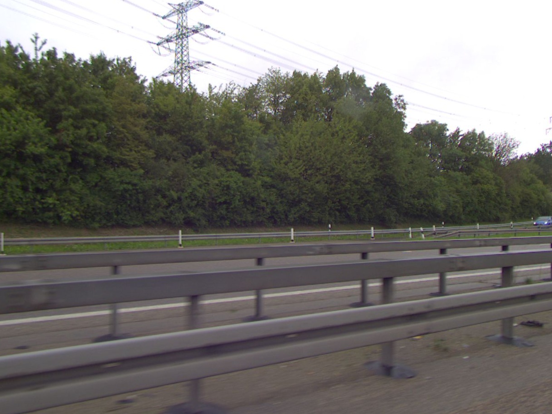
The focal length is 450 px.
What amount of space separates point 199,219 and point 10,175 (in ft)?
45.0

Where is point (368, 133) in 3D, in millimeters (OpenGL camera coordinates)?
(9785, 7425, -48341)

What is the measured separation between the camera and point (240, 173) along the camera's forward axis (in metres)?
38.3

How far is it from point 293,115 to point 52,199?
3109 cm

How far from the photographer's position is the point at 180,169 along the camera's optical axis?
34488 millimetres

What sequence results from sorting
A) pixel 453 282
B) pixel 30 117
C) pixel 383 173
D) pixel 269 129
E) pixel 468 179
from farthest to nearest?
pixel 468 179, pixel 383 173, pixel 269 129, pixel 30 117, pixel 453 282

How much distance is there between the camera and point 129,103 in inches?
1339

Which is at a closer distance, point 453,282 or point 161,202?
point 453,282

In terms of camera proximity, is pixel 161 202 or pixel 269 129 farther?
pixel 269 129

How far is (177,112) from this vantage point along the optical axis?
1511 inches

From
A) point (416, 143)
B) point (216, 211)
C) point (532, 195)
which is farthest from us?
point (532, 195)

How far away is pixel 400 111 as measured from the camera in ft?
191

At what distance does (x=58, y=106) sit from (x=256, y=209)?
18.2 metres

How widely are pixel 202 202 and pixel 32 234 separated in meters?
14.7

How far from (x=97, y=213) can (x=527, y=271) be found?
2544cm

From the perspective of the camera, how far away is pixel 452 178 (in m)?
66.3

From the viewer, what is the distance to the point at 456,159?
68103 millimetres

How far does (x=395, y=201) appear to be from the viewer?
2128 inches

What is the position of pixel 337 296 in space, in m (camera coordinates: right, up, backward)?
(1.06, -1.51, -7.94)

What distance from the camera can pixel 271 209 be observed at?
40.8m

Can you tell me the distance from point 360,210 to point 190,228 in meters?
21.3

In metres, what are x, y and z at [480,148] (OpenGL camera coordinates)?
(31.67, 8.68, -72.19)

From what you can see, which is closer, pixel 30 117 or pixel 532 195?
pixel 30 117
